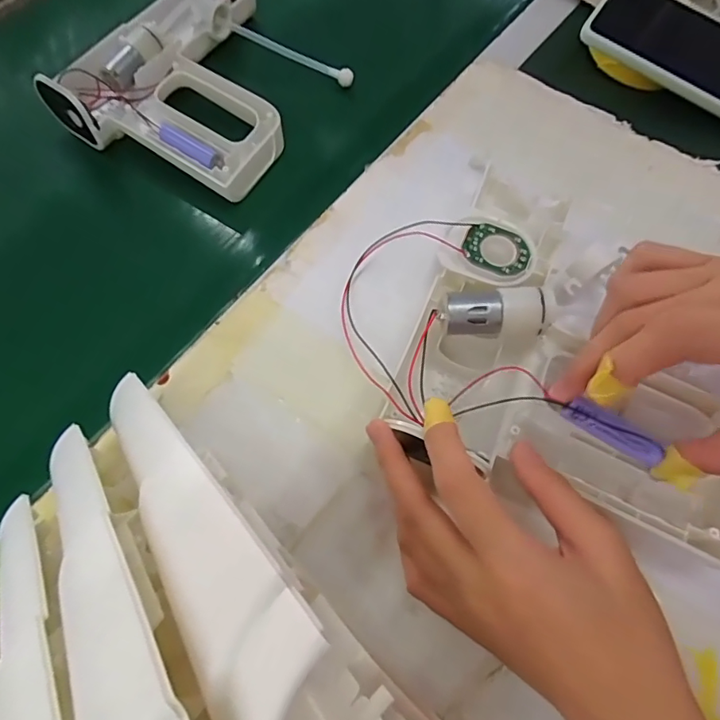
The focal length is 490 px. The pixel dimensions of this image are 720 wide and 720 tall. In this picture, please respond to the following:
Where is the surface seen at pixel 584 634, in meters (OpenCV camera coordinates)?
(0.083, 0.102, 0.182)

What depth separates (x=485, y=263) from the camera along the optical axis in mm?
288

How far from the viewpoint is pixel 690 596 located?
0.809ft

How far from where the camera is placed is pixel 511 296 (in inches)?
10.28

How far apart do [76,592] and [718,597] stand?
0.938 ft

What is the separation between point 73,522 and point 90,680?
0.242 ft

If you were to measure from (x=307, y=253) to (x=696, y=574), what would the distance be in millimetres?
288

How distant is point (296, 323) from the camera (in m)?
0.306

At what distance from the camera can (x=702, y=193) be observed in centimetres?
35.7

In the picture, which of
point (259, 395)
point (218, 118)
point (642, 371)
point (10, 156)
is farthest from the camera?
point (10, 156)

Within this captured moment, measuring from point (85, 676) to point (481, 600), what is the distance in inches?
5.59

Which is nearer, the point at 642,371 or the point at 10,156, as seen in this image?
the point at 642,371

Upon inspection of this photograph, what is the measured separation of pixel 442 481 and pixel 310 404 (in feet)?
0.354

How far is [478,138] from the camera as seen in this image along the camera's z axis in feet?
1.209

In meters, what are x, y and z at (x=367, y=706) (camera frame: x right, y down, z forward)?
(0.002, 0.097, 0.137)

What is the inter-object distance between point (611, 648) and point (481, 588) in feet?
0.162

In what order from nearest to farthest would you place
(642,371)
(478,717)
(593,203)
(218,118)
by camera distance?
(642,371)
(478,717)
(593,203)
(218,118)

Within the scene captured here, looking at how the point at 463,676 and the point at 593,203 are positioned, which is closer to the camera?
the point at 463,676

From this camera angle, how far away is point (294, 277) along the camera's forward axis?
323mm

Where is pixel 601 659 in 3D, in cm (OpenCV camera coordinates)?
(8.9, 11.0, 18.0)

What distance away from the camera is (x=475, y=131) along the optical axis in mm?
372

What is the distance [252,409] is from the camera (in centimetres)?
28.4
